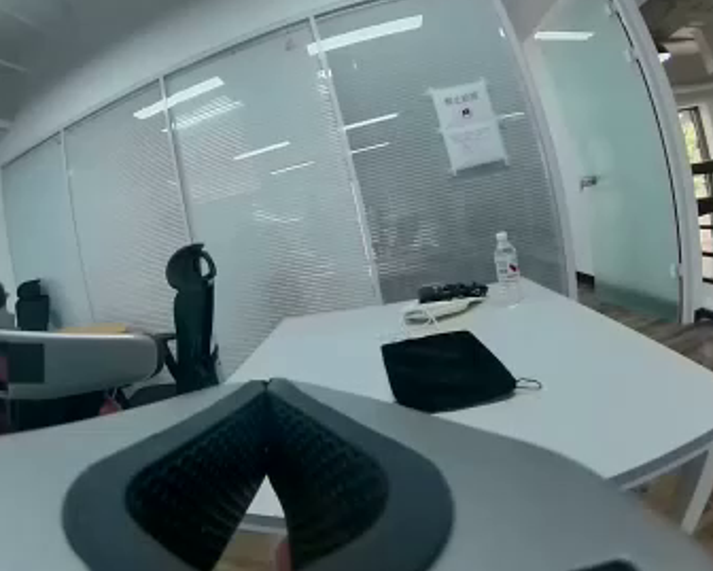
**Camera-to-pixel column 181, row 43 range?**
5.0ft.

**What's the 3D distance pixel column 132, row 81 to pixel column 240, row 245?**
4.8ft.

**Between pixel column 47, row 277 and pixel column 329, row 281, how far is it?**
8.0ft.

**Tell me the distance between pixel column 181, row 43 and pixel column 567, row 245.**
8.9ft.

